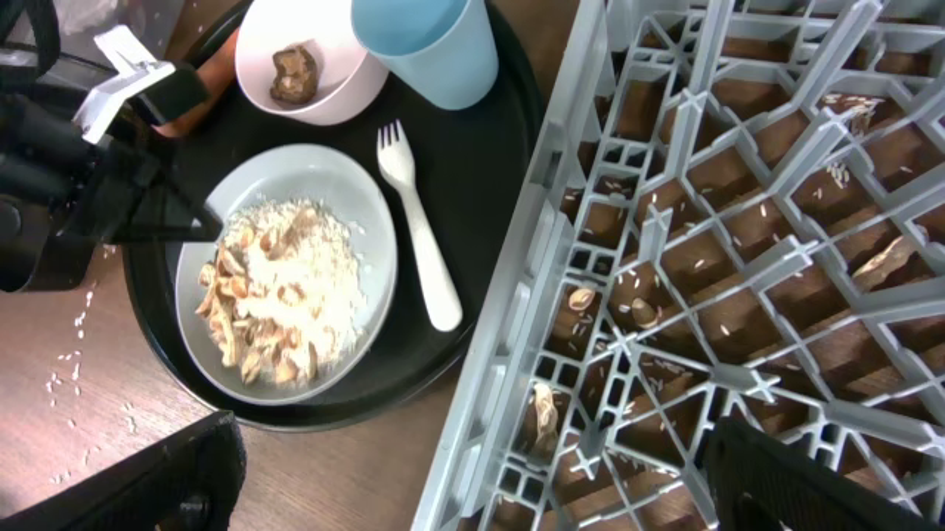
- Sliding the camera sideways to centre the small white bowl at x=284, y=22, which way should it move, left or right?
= left
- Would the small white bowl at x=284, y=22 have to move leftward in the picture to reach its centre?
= no
